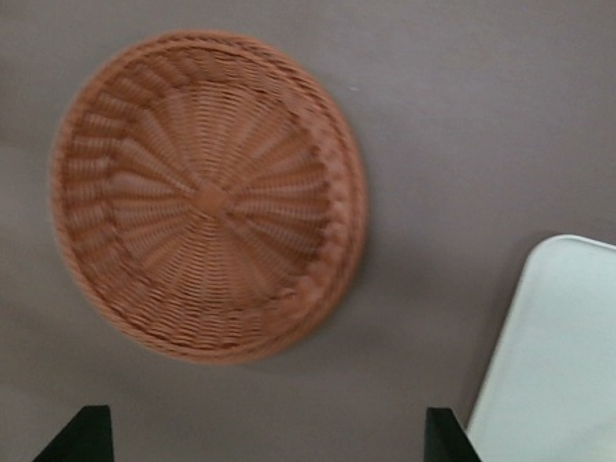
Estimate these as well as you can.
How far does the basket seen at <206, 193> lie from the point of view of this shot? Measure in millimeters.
504 mm
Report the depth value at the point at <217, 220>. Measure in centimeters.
50.6 cm
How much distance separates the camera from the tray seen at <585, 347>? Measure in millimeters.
479 mm
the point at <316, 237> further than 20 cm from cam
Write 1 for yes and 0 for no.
1
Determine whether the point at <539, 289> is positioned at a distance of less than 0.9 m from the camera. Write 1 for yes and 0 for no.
1
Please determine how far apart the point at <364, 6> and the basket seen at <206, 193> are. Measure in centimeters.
22.1 cm
